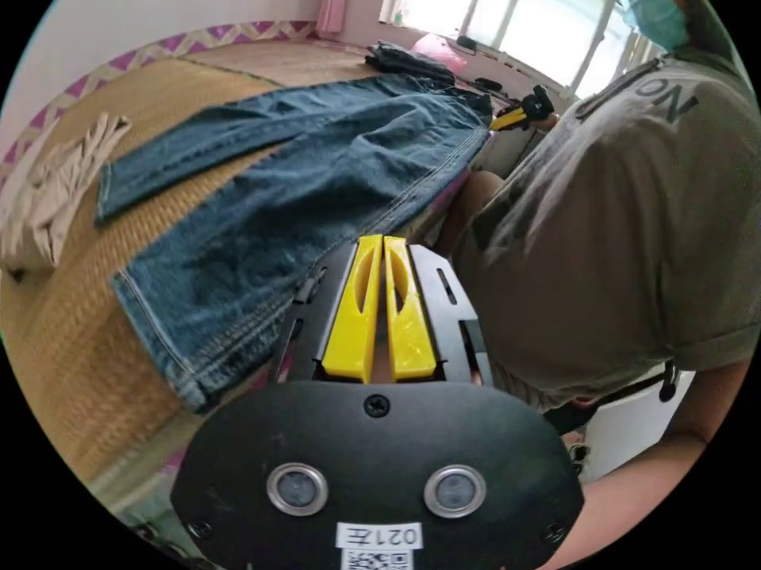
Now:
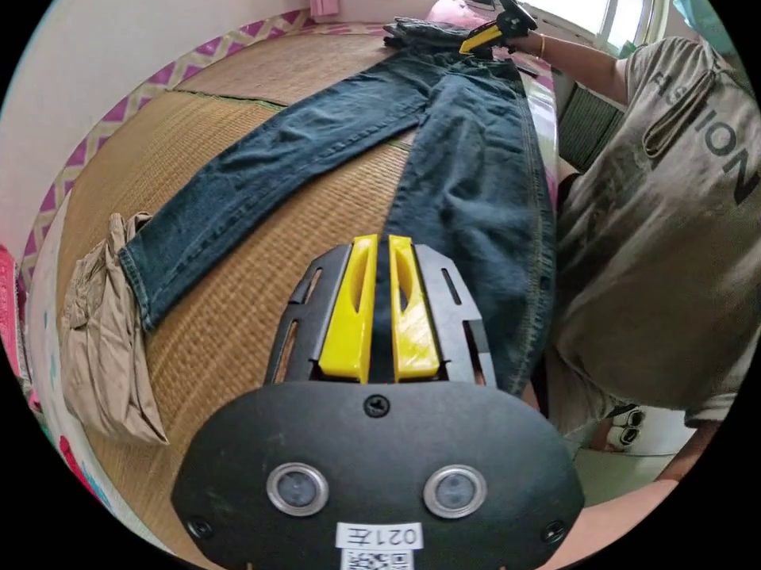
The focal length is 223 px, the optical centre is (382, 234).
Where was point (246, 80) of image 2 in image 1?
[246, 61]
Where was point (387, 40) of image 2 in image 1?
[368, 58]
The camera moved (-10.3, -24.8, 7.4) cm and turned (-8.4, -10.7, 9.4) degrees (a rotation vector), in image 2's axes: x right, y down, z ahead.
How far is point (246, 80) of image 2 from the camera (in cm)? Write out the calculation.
Same point in image 1: (246, 61)
Lens distortion: too large to triangulate
Depth by eye ~ 88.3 cm
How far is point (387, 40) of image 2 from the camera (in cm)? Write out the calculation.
Same point in image 1: (368, 58)
Lens distortion: too large to triangulate
Depth by eye ~ 99.8 cm
